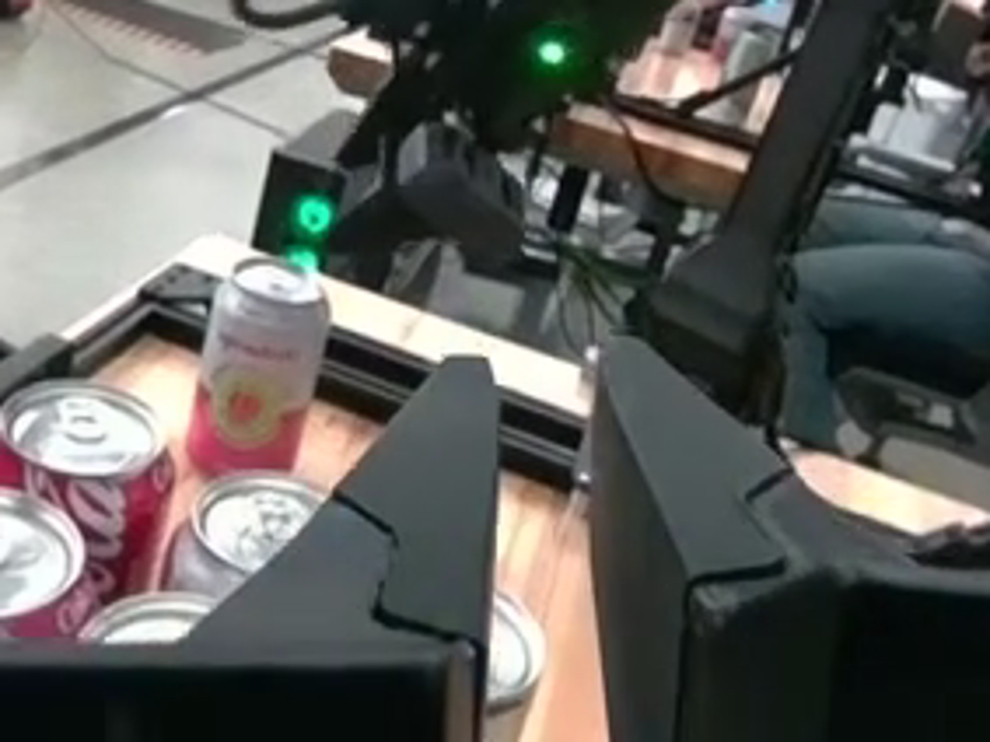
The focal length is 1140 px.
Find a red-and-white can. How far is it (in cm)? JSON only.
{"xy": [271, 309], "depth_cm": 60.9}
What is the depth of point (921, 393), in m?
1.938
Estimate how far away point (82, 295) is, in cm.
266.2
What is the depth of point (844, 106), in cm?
62.4
